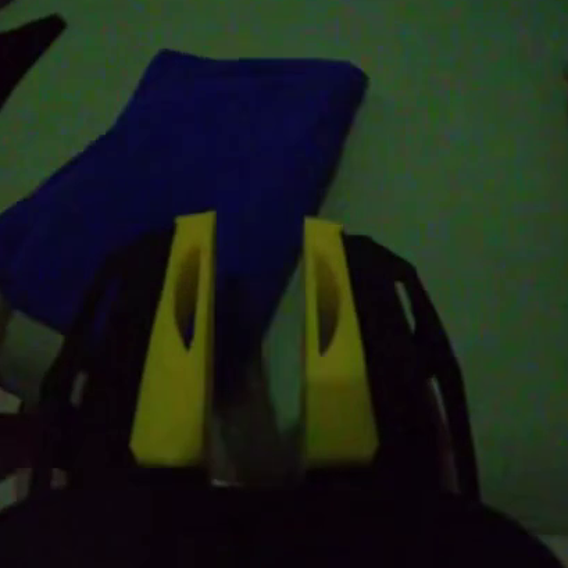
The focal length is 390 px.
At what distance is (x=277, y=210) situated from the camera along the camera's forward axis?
0.298m

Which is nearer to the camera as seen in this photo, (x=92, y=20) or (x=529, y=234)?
(x=529, y=234)

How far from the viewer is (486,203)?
30.5 centimetres

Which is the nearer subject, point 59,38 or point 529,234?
point 529,234

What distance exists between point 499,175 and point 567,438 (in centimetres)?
22.6

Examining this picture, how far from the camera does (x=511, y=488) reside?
0.736 feet

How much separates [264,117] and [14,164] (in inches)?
11.27

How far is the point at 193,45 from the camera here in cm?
43.0

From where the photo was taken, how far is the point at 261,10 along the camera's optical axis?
468 mm

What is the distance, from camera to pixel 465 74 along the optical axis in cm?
38.2

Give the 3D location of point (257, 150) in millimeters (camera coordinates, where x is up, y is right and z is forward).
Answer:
(116, -23, 327)

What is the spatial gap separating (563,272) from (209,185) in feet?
0.995

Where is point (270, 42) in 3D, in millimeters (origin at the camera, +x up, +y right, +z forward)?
(296, -15, 423)

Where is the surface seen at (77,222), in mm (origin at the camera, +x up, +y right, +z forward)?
(51, -181, 310)

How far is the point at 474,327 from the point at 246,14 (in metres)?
0.490

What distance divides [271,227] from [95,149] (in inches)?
8.25

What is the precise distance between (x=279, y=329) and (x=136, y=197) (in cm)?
16.9

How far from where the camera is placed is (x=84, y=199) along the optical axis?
0.320 meters

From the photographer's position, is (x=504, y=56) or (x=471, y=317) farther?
(x=504, y=56)

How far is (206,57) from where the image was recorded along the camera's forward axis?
0.398 m

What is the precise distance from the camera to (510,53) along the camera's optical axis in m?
0.407
